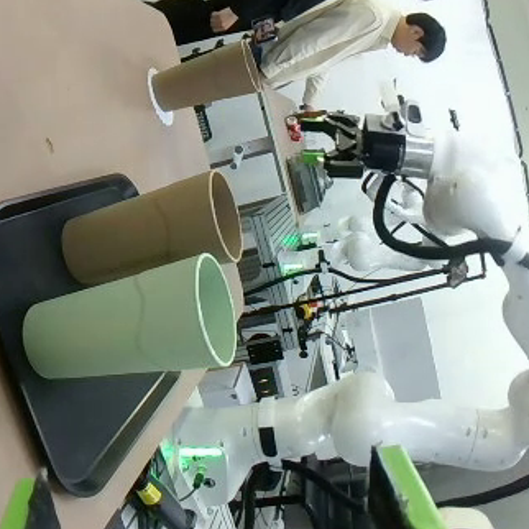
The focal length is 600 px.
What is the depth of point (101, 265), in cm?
52.7
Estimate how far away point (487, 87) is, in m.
3.08
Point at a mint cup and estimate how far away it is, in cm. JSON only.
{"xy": [156, 319], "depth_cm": 40.7}
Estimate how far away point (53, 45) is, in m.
0.63
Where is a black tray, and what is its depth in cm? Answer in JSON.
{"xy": [87, 421], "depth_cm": 52.8}
